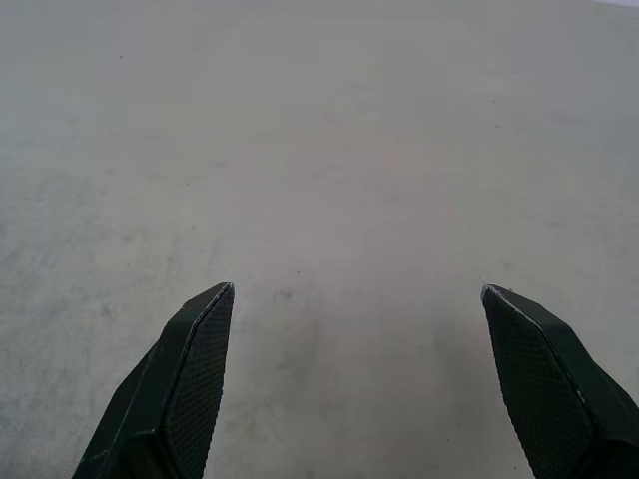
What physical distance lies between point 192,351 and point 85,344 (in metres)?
0.10

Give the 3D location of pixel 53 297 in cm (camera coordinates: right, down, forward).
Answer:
(-10.7, 2.4, 15.8)

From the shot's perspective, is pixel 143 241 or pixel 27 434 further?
pixel 143 241

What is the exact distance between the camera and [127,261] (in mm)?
173

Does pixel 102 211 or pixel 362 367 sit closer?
pixel 362 367

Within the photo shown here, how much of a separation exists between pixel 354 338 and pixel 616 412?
0.307 feet

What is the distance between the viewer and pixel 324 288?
16.5 centimetres

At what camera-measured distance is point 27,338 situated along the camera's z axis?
146 mm

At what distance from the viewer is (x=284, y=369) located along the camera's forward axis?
14.0cm

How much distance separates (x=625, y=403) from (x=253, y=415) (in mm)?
102

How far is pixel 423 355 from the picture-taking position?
140 mm

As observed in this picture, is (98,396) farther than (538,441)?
Yes

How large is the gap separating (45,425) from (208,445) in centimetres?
8.4

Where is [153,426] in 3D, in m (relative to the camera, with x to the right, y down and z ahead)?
(-0.025, 0.029, 0.060)

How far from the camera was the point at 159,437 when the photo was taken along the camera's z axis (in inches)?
2.39

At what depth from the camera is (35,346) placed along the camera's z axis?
0.14 m

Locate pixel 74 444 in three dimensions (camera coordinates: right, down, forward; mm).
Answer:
(-77, 65, 123)

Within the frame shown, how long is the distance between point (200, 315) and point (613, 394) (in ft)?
0.25

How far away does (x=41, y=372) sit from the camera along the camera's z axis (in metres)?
0.14

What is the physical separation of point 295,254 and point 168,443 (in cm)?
11.8

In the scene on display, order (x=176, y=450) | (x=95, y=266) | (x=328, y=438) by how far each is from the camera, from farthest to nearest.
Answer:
(x=95, y=266) > (x=328, y=438) > (x=176, y=450)

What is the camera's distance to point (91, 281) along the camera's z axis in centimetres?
16.4

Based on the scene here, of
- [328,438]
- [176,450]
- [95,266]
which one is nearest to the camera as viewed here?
[176,450]
